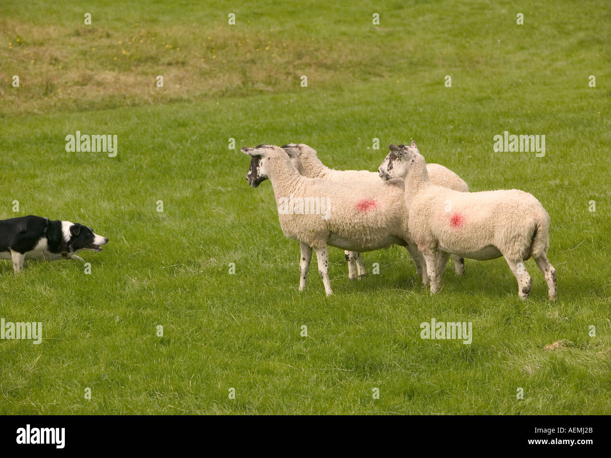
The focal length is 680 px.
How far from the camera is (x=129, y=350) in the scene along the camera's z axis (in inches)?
351

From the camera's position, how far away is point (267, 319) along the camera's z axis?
31.5 feet

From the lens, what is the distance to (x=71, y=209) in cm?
1559

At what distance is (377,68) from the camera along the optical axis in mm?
30020

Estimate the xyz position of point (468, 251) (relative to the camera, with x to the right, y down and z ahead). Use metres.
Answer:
(2.23, 0.31, 9.33)

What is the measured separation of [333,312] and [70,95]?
19506 mm

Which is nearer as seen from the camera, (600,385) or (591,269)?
(600,385)

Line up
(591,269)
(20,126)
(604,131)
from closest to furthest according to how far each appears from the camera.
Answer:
(591,269)
(604,131)
(20,126)

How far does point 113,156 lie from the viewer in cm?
1987

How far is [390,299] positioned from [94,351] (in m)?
4.18

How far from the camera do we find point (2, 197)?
16.6 metres

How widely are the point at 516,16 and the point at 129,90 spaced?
807 inches

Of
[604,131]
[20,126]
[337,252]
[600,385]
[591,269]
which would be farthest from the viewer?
[20,126]

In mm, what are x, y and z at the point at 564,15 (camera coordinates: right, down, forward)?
(13059, -10804, 34362)

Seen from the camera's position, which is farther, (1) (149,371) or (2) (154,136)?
(2) (154,136)

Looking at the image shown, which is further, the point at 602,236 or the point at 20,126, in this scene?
the point at 20,126

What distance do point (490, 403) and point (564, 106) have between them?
17.0 m

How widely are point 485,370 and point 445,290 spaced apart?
2.42m

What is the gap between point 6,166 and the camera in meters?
19.3

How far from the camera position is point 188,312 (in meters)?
10.1

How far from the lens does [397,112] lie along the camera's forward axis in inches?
906

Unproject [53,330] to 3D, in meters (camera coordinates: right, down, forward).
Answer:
(-3.61, 1.45, 9.73)

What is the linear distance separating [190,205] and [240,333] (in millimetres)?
7096
